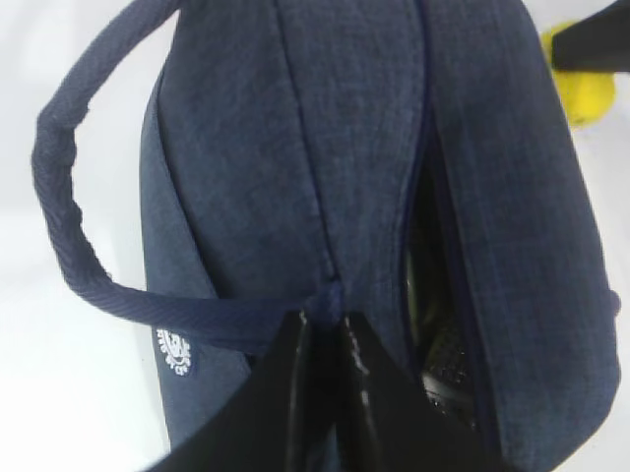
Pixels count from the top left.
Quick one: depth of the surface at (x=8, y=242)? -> 25.1 cm
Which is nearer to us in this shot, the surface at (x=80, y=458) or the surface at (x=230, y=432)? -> the surface at (x=230, y=432)
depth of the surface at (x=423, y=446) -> 6.5 cm
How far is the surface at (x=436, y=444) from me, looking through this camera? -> 6.6 cm
